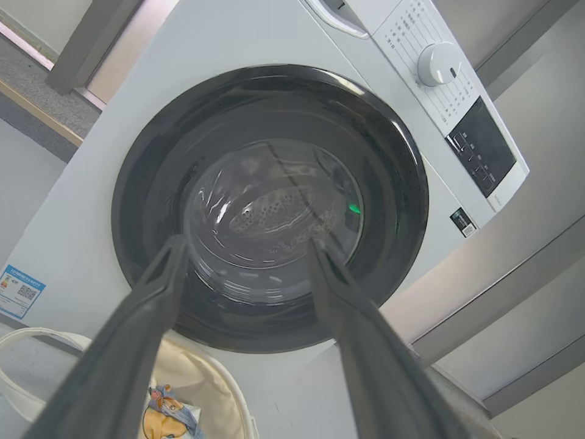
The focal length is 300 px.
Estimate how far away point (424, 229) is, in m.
0.450
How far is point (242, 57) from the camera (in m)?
0.368
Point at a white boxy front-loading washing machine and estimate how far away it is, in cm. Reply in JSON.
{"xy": [300, 125], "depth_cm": 42.6}
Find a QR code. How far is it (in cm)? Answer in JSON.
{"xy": [24, 291], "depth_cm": 51.5}
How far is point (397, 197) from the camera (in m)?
0.459
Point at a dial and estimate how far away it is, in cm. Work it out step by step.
Position in the image: (441, 55)
Edges: (436, 43), (442, 84)
Span in pixels = sqrt((442 - 436)^2 + (84 - 43)^2) = 41 px
True span ≈ 5.4 cm
Distance from the camera = focal length * true span / span in pixels = 300 * 5.4 / 41 = 39.5 cm
